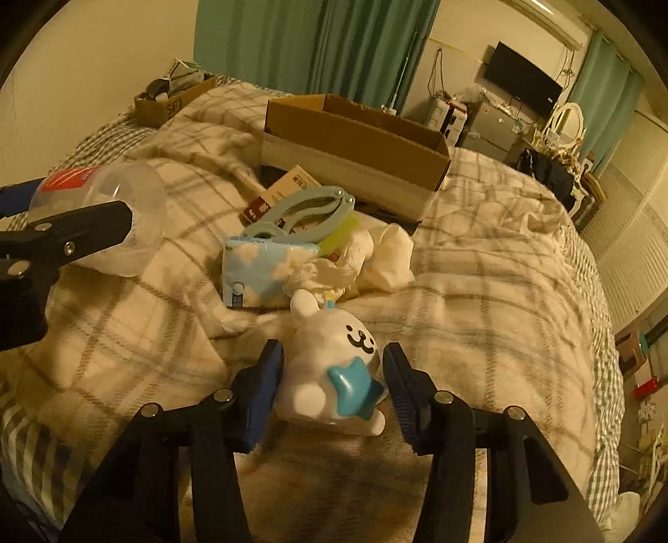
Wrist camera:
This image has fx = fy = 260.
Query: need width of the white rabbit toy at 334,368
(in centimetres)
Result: ~4cm
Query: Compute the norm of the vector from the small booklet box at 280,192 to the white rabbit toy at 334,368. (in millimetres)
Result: ~190mm
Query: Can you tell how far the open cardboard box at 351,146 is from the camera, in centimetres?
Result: ~25cm
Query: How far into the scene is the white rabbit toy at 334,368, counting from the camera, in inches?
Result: ~4in
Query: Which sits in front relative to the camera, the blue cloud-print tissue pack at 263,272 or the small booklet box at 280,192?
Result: the blue cloud-print tissue pack
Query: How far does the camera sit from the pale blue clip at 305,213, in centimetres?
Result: ~22cm
